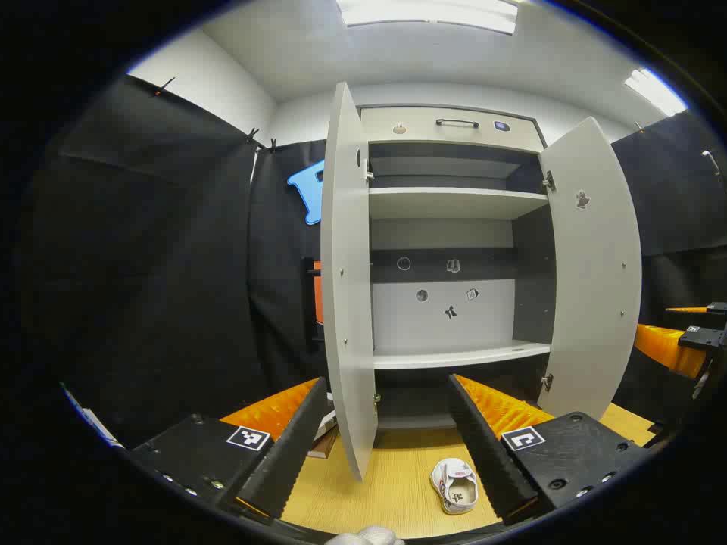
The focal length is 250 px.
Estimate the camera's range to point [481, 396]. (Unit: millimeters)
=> 105
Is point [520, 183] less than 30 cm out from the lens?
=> no
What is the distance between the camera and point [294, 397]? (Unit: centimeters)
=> 11.8
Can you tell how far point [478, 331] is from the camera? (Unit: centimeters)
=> 70.3
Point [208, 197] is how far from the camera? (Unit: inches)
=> 28.7
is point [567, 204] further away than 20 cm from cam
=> yes
